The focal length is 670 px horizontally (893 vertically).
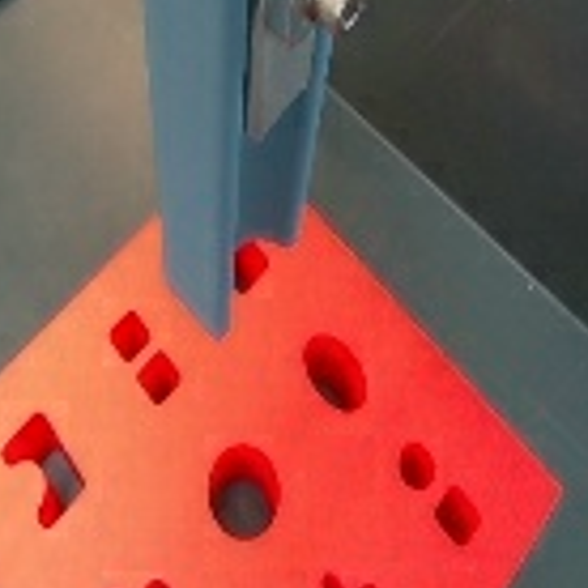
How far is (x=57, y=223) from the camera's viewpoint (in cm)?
43.2

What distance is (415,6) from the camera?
1.379 feet

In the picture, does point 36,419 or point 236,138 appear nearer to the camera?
point 236,138

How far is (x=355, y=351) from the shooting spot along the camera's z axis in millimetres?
372

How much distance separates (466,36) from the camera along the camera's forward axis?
16.07 inches

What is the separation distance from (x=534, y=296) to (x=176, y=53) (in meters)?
0.37

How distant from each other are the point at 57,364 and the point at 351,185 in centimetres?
22.1

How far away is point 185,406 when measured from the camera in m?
0.35

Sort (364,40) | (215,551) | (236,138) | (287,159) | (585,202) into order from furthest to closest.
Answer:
(364,40)
(585,202)
(215,551)
(287,159)
(236,138)

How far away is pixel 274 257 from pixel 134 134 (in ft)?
0.48

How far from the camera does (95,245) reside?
0.43 meters

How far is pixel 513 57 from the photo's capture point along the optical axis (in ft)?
1.29

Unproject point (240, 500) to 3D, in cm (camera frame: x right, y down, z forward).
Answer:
(-3.0, 8.4, 37.5)

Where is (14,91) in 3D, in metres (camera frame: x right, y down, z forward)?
(-0.207, -0.112, 0.463)

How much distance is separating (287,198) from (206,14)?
0.07 m

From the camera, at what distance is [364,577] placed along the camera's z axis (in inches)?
13.14

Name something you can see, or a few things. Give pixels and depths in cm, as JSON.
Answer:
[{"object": "board", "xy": [66, 385], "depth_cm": 34.5}]

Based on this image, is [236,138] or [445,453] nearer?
[236,138]
